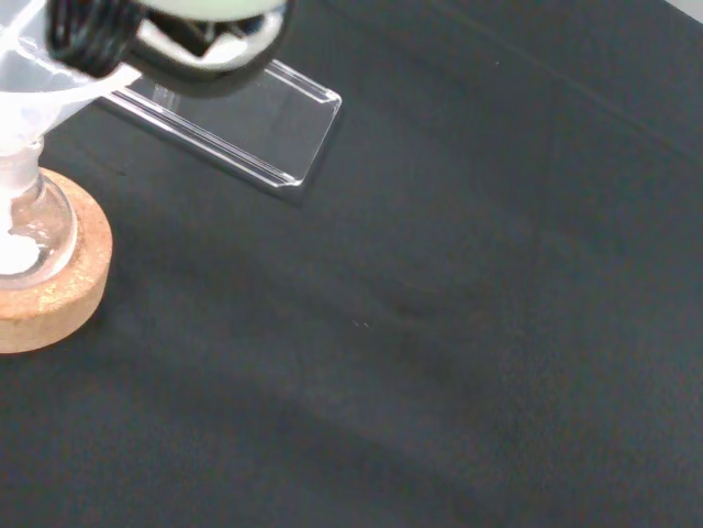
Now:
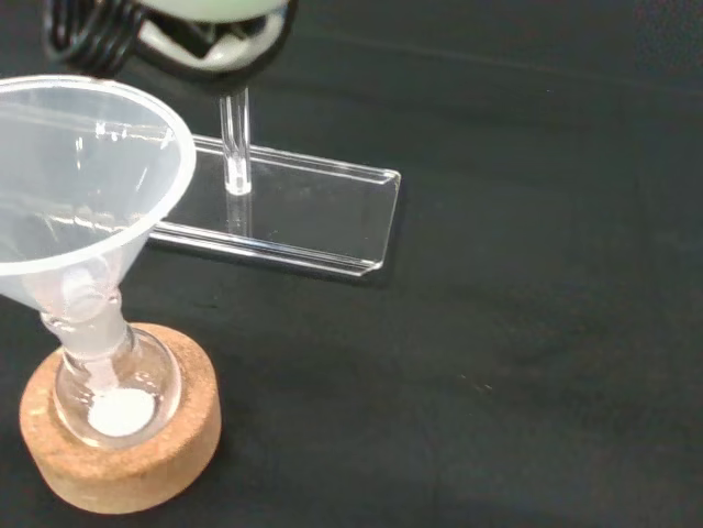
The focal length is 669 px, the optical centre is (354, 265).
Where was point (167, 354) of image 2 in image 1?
[68, 210]
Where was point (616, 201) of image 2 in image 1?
[525, 189]
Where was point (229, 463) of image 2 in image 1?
[103, 331]
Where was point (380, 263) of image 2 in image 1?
[300, 181]
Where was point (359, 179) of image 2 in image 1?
[300, 91]
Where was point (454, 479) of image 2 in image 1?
[313, 398]
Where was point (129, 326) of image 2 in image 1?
[40, 173]
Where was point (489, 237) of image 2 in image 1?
[406, 187]
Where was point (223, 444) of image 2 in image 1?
[101, 312]
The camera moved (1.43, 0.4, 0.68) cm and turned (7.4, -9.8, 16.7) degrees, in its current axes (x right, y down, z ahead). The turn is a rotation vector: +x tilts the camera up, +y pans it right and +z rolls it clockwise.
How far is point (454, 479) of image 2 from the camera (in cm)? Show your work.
Same point in image 1: (313, 398)
Lens distortion: small
Corrected for the turn = (313, 398) rotated by (-7.4, 9.8, -16.7) degrees = (482, 481)
Disparity in x = 482 - 454 = 28 px
Pixels from centre = 482 - 354 = 128 px
Depth = (focal length × move right - pixels from centre × move ahead) / disparity = (669 × 1.43 - 128 × 0.68) / 28 = (956.67 - 87.04) / 28 = 869.63 / 28 = 31.1 cm
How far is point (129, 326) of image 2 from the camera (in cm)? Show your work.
Same point in image 1: (40, 173)
Lens distortion: small
Corrected for the turn = (40, 173) rotated by (-7.4, 9.8, -16.7) degrees = (169, 334)
Disparity in x = 169 - 129 = 40 px
Pixels from centre = 169 - 354 = -185 px
Depth = (focal length × move right - pixels from centre × move ahead) / disparity = (669 × 1.43 - (-185) × 0.68) / 40 = (956.67 - (-125.8)) / 40 = 1082.47 / 40 = 27.1 cm
